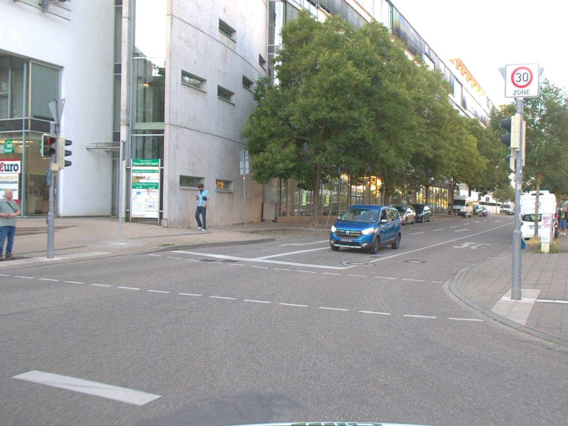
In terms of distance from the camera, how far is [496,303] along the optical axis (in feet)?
33.0

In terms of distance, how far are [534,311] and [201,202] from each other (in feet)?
57.2

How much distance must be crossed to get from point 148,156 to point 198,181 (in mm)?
2612

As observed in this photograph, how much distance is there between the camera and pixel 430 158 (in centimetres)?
3770

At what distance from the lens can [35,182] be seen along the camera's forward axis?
28.2 metres

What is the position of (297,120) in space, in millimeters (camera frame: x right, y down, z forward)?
(607, -4016, 26235)

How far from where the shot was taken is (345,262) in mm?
17894

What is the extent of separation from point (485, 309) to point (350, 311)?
89.7 inches

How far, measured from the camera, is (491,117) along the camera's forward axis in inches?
1048

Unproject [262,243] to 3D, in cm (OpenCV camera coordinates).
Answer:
(-89, 119, 2367)

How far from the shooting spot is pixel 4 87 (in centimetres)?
2562

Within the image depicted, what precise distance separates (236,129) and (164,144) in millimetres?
3804

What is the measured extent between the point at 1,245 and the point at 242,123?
1550 centimetres

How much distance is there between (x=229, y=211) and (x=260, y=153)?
10.4ft

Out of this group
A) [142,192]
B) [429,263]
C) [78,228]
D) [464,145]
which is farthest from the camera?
[464,145]

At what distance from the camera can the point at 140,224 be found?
81.1ft

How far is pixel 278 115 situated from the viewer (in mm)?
28380

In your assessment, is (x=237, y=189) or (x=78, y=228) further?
(x=237, y=189)

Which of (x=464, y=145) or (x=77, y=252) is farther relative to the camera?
(x=464, y=145)

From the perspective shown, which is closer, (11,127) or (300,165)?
(11,127)

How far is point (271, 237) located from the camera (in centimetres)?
2663

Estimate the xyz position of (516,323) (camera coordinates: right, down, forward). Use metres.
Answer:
(3.30, 1.51, 8.04)

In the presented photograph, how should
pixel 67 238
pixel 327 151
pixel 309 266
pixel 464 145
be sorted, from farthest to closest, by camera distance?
1. pixel 464 145
2. pixel 327 151
3. pixel 67 238
4. pixel 309 266
